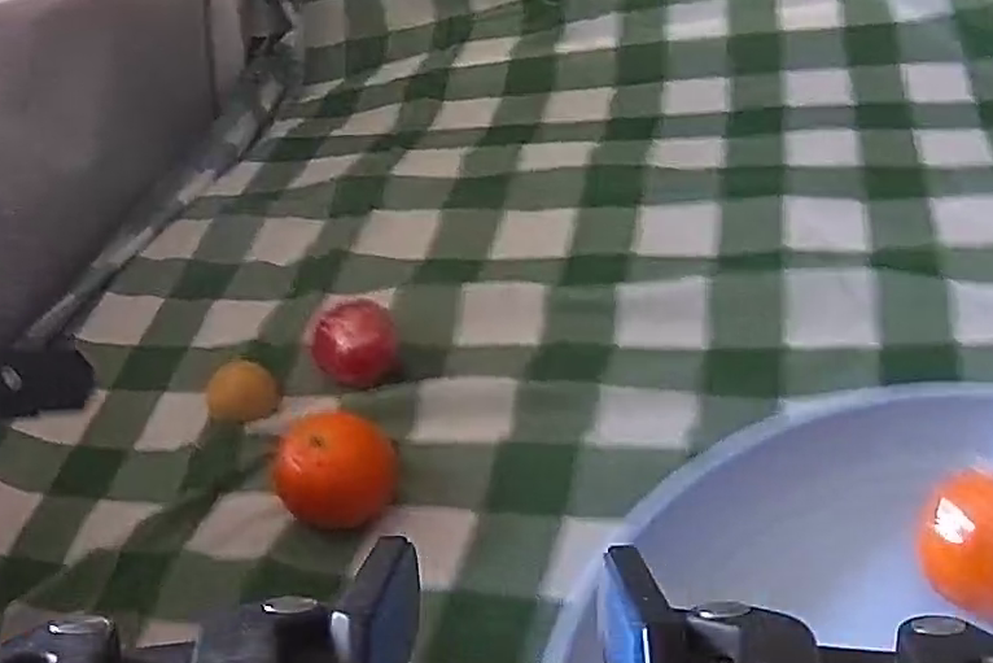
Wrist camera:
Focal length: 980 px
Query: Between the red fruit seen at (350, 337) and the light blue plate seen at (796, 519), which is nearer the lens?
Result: the light blue plate
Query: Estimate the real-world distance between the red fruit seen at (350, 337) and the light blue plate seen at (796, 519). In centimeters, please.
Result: 17.2 cm
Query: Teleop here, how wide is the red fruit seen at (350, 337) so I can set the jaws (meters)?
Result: 0.034 m
